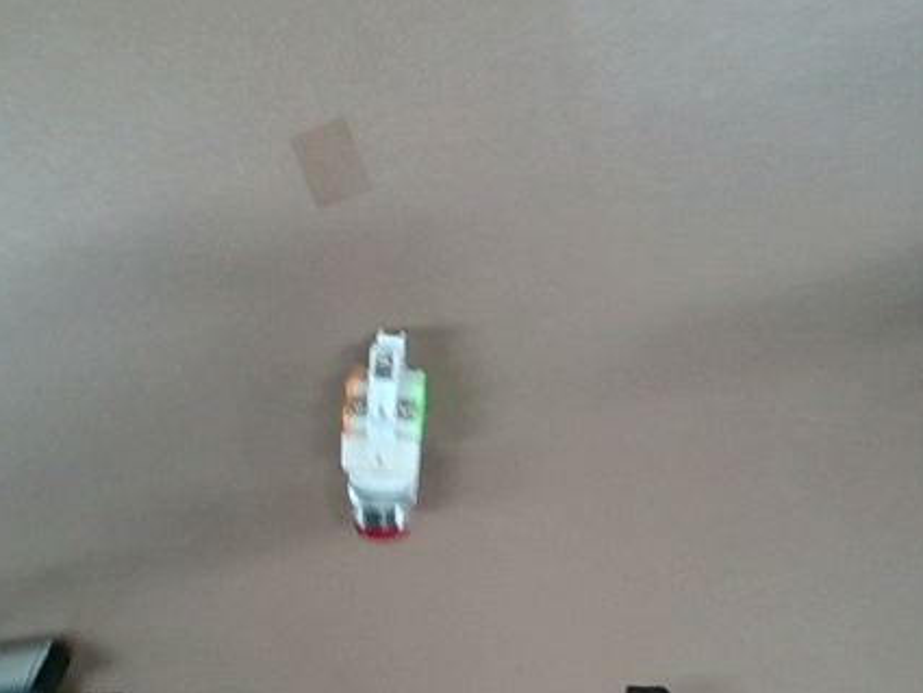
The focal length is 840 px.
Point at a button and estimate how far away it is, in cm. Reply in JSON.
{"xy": [383, 437], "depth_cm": 33.0}
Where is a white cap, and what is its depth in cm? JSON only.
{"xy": [5, 676], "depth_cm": 38.4}
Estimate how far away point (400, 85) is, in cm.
31.7
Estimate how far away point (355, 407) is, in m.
0.330
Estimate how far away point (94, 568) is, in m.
0.389
